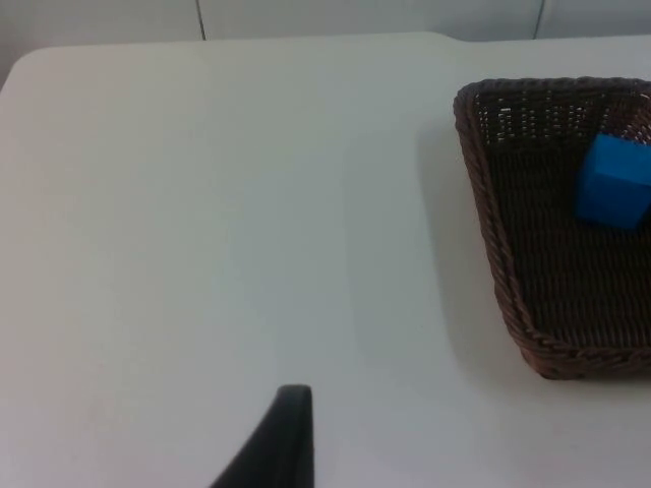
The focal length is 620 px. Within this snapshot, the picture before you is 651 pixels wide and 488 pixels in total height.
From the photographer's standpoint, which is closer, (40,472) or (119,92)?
(40,472)

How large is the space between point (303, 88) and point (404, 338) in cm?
32.6

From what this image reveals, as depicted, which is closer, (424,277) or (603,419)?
(603,419)

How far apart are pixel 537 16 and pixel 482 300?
42.5 cm

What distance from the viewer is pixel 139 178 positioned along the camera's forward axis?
57.6 centimetres

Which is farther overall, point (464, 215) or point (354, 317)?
point (464, 215)

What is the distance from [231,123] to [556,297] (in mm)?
353

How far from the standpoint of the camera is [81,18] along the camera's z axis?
2.280ft

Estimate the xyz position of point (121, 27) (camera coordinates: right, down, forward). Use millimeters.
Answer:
(-233, -256, 708)

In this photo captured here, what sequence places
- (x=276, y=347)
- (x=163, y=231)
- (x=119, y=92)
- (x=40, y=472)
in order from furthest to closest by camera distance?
(x=119, y=92) > (x=163, y=231) > (x=276, y=347) > (x=40, y=472)

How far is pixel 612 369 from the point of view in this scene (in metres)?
0.386

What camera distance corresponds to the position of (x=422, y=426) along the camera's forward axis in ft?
1.376

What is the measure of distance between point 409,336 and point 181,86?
38.4cm

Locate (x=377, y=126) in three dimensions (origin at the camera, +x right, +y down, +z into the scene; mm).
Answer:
(49, -129, 627)

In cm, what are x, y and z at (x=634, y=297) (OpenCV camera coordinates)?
(23.2, 3.2, 47.9)

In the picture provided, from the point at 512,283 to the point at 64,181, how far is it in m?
0.405

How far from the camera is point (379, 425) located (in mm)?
419

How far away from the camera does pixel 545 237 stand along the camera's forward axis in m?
0.516

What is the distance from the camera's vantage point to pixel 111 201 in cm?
55.6

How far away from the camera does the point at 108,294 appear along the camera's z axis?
1.608 ft

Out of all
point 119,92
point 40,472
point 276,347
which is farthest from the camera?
point 119,92

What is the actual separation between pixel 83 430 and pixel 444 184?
358 mm

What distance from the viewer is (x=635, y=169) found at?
485 mm
